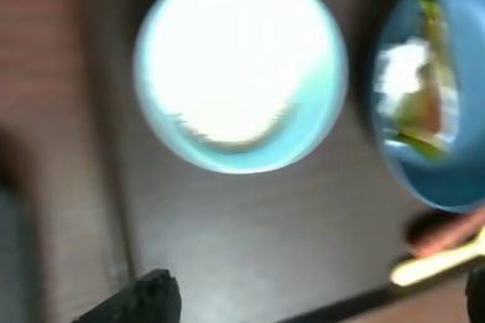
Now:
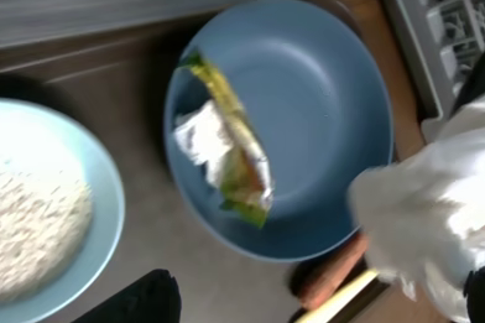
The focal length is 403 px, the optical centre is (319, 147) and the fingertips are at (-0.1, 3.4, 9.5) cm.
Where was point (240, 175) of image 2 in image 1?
[417, 113]
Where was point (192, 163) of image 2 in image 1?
[376, 90]
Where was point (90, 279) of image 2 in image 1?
[285, 157]
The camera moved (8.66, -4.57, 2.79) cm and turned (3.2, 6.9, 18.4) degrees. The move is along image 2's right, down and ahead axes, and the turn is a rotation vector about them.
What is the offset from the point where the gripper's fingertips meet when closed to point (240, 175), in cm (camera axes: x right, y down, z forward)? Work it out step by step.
In image 1: (417, 113)
Lens distortion: small
Without the rotation = (417, 113) rotated by (-3.2, -6.9, -18.4) degrees = (356, 115)
Disparity in x = 356 − 240 = 116 px
Pixels from centre = 356 − 319 = 37 px
Depth = (focal length × move right − pixels from centre × move ahead) ÷ disparity = (403 × 8.66 − 37 × 2.79) ÷ 116 = (3489.98 − 103.23) ÷ 116 = 3386.75 ÷ 116 = 29.2 cm
Right of the camera = (x − centre x) × depth ÷ focal length = (240 − 319) × 29.2 ÷ 403 = -5.7 cm
Down from the camera = (y − centre y) × depth ÷ focal length = (175 − 147) × 29.2 ÷ 403 = 2.0 cm
From the fingertips = (right, down, depth) − fingertips = (-5.7, 2.0, 29.2) − (-0.1, 3.4, 9.5) = (-5.6, -1.4, 19.7) cm
Would closing now pinch that exact spot? no
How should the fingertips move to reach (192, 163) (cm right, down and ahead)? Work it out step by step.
In image 1: (376, 90)
Lens distortion: small
Without the rotation = (376, 90) rotated by (-3.2, -6.9, -18.4) degrees = (311, 106)
Disparity in x = 311 − 192 = 119 px
Pixels from centre = 311 − 319 = -8 px
Depth = (focal length × move right − pixels from centre × move ahead) ÷ disparity = (403 × 8.66 − (-8) × 2.79) ÷ 119 = (3489.98 − (-22.32)) ÷ 119 = 3512.3 ÷ 119 = 29.5 cm
Right of the camera = (x − centre x) × depth ÷ focal length = (192 − 319) × 29.5 ÷ 403 = -9.3 cm
Down from the camera = (y − centre y) × depth ÷ focal length = (163 − 147) × 29.5 ÷ 403 = 1.2 cm
From the fingertips = (right, down, depth) − fingertips = (-9.3, 1.2, 29.5) − (-0.1, 3.4, 9.5) = (-9.2, -2.2, 20.0) cm
Would closing now pinch that exact spot? no
